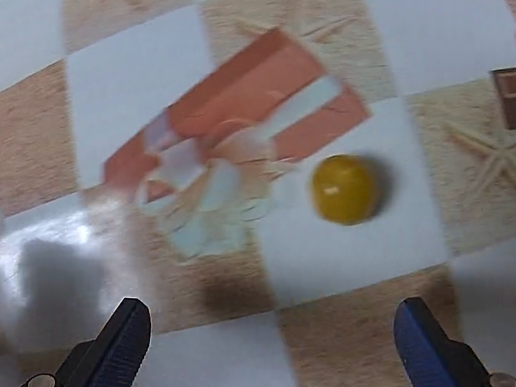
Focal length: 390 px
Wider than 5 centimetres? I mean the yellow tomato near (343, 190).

nope

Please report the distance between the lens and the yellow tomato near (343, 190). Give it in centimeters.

12.3 centimetres

